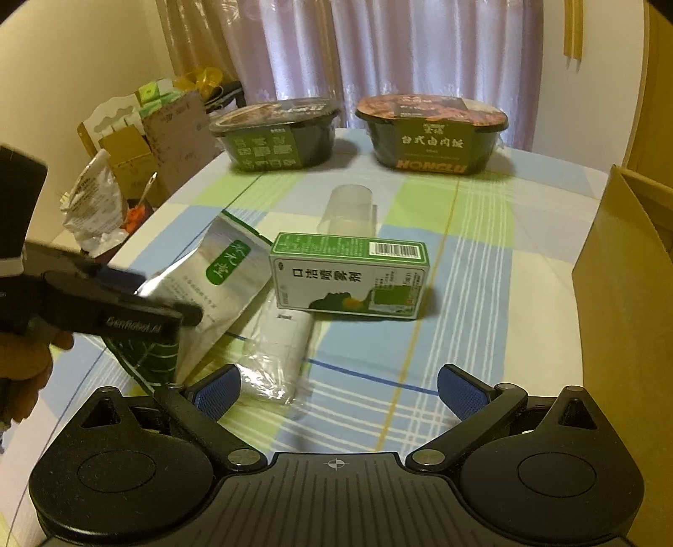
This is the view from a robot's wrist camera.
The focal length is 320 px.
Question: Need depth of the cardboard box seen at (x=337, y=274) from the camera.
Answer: about 22.5 centimeters

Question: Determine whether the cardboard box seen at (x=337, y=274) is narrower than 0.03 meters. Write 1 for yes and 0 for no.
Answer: 0

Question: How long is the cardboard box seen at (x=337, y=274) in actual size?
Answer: about 11.2 centimeters

